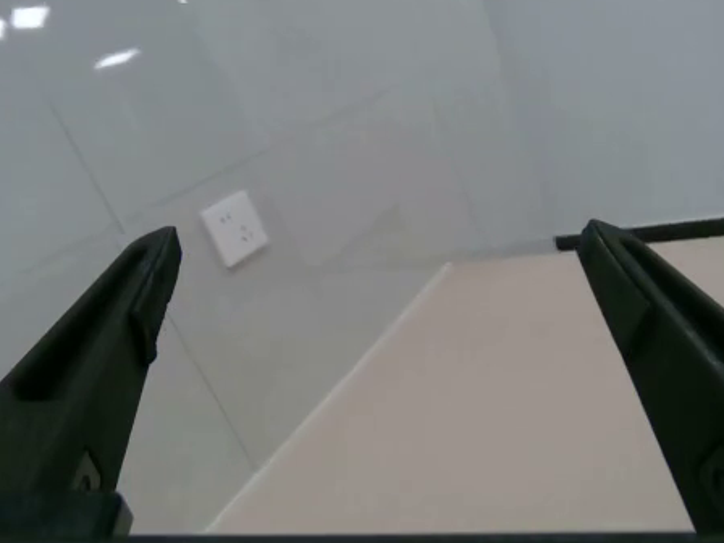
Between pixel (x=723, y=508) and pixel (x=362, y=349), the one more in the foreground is pixel (x=723, y=508).
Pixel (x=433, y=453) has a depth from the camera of 67 cm.
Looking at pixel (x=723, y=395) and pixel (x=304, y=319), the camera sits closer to pixel (x=723, y=395).
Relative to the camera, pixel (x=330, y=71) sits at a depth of 89 cm.
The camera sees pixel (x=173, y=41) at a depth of 67 cm.
